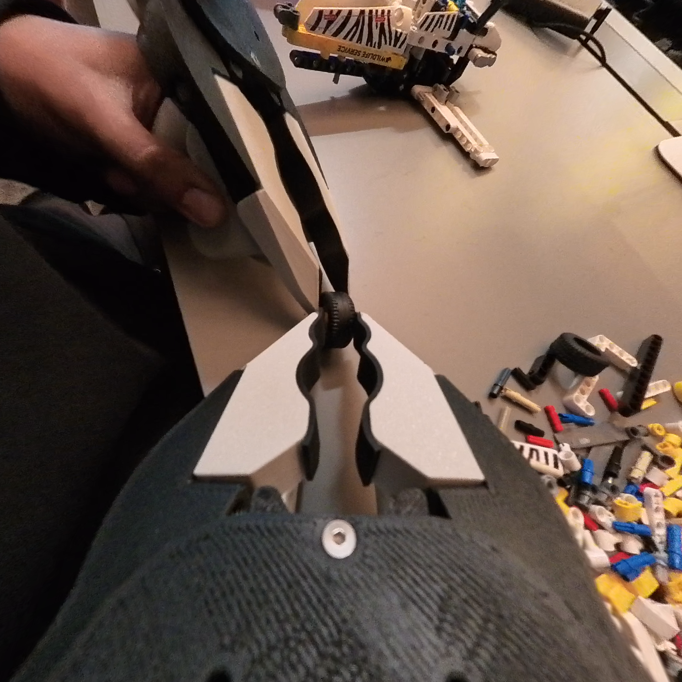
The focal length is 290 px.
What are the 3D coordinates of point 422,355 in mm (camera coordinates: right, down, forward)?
(51, 9, 178)

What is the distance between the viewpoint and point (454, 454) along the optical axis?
0.224 feet

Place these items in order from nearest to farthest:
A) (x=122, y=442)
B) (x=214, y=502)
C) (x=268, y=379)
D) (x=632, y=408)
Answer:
(x=214, y=502) < (x=268, y=379) < (x=122, y=442) < (x=632, y=408)

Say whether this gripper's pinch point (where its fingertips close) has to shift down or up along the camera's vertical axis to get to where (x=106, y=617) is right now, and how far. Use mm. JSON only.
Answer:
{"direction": "down", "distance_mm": 55}

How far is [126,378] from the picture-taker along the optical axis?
13.2 centimetres

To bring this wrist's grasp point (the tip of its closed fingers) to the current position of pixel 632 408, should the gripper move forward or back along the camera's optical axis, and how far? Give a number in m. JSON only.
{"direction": "forward", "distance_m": 0.022}

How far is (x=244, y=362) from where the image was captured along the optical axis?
6.15 inches

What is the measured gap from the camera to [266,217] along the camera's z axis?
11.9 centimetres

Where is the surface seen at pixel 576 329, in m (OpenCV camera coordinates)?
(0.173, -0.008, 0.210)

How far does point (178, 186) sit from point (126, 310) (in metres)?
0.071

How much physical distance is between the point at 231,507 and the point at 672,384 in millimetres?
304

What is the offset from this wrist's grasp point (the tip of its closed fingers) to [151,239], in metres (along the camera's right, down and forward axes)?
(-0.141, -0.061, 0.059)

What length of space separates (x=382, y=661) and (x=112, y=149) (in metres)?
0.182

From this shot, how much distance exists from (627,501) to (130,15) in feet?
1.654

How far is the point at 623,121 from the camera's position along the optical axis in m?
0.343

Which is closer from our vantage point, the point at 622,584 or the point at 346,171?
the point at 622,584

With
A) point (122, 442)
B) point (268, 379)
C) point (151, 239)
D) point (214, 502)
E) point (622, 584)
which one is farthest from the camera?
point (151, 239)

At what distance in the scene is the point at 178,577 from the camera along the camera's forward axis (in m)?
0.045

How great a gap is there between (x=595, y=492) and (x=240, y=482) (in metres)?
0.199

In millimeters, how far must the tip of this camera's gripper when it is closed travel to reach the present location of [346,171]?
139

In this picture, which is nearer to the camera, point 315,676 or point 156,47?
point 315,676

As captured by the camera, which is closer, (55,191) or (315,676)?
(315,676)

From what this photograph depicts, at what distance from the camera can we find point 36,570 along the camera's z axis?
0.289 ft

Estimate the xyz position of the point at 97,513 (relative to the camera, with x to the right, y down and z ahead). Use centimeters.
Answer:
(-9.2, 6.5, 10.8)

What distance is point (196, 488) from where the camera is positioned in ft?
0.201

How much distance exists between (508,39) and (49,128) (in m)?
0.507

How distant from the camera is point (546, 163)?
0.280 m
